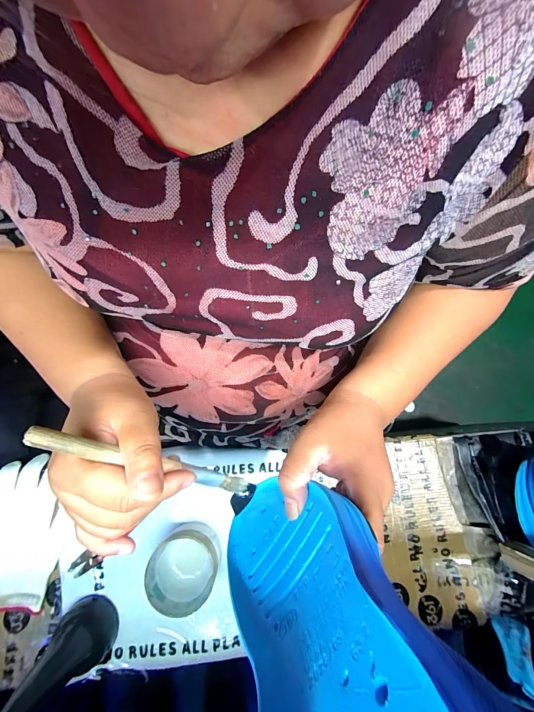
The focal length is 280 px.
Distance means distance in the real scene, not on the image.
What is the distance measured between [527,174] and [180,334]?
10.08 inches

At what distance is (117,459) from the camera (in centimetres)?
17.2

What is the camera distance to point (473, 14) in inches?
3.99

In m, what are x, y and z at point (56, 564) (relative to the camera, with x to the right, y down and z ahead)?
(-0.281, 0.278, 0.376)

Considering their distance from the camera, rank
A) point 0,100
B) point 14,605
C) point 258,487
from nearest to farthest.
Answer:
point 0,100
point 258,487
point 14,605

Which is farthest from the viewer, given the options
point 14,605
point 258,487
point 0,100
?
point 14,605

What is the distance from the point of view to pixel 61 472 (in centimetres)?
16.3

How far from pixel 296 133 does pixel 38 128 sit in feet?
0.437

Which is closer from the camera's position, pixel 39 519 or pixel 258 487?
pixel 258 487

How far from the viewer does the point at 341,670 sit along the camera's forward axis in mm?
107

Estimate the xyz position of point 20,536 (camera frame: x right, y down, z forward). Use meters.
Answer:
(-0.332, 0.243, 0.379)

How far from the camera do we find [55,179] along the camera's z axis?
156mm

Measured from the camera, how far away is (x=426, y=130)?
0.380 ft

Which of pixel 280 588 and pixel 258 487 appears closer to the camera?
pixel 280 588

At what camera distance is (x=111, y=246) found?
17.3 cm

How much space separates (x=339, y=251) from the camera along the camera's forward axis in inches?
5.98

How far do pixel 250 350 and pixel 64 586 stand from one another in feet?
1.352

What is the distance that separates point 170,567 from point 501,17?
1.678ft

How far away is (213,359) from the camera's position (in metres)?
0.262

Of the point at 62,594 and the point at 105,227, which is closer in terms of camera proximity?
the point at 105,227

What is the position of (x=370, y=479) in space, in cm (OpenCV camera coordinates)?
(6.8, 8.1, 18.5)

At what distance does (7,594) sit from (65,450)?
387 mm

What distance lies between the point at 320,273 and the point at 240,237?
0.050 meters
